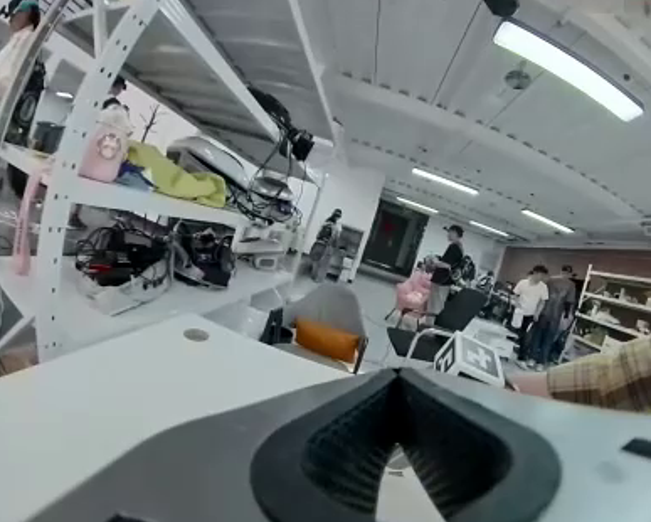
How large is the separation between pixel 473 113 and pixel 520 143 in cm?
77.3

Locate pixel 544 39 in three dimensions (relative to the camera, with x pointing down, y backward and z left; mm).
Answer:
(-1273, -773, -1151)

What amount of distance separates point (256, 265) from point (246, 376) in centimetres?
152.2

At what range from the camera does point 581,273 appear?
3313 millimetres

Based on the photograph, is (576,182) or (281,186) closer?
(281,186)

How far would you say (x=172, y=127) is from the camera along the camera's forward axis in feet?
11.195

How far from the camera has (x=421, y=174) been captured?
3996 mm

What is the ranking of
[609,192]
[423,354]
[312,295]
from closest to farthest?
[312,295], [423,354], [609,192]

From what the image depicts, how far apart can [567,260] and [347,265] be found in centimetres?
462.2

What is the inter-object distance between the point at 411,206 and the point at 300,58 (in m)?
4.087

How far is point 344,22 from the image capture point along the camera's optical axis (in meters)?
1.767

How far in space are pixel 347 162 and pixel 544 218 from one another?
401.9cm

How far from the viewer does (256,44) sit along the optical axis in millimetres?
1065

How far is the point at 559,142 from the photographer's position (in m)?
1.887

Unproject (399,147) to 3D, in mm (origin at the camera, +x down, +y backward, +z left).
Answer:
(-1983, -4001, -1221)

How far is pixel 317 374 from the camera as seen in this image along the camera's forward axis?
0.583 m

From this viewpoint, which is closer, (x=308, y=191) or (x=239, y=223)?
(x=239, y=223)

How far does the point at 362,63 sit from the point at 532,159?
7.857 ft

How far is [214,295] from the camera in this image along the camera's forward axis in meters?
1.201

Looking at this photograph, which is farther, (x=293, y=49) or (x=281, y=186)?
(x=281, y=186)

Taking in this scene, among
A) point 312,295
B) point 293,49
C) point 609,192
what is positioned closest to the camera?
point 293,49

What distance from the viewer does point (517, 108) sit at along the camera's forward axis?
1819 millimetres

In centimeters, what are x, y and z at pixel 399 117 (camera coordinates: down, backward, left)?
(-196.4, -302.3, -93.1)
